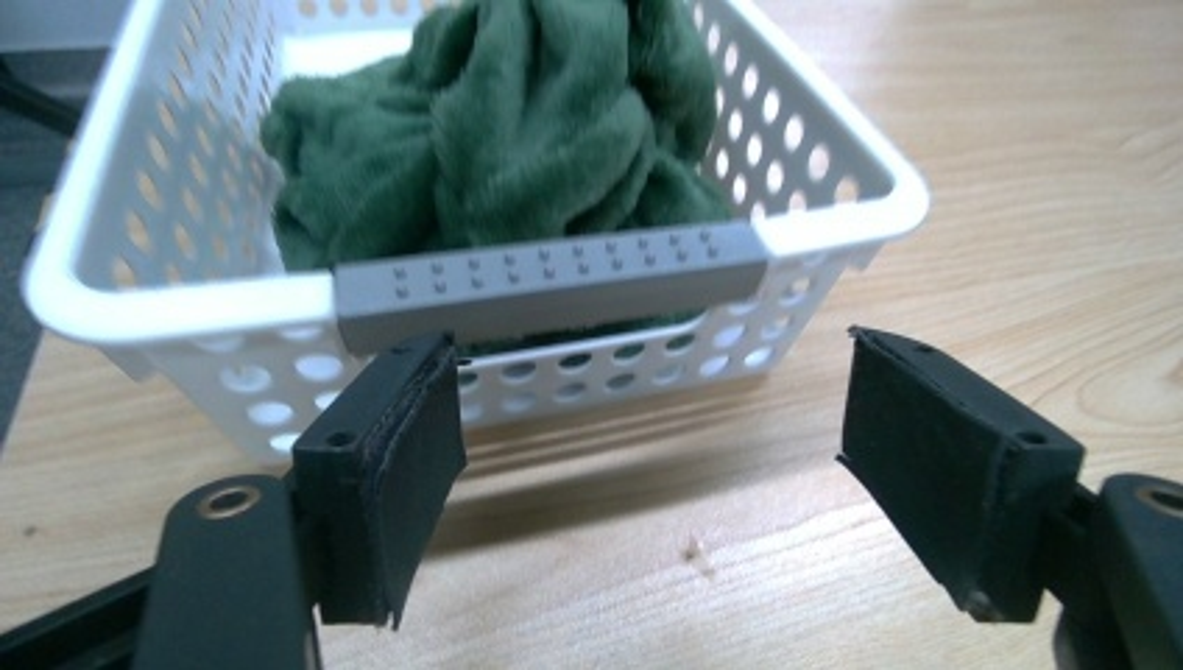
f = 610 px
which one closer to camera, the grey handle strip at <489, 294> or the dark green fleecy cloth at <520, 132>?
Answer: the grey handle strip
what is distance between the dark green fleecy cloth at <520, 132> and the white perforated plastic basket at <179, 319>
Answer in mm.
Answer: 78 mm
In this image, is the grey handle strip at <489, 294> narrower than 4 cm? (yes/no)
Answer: yes
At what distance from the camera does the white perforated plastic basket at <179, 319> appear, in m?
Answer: 0.10 m
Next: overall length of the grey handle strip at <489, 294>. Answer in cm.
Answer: 8 cm
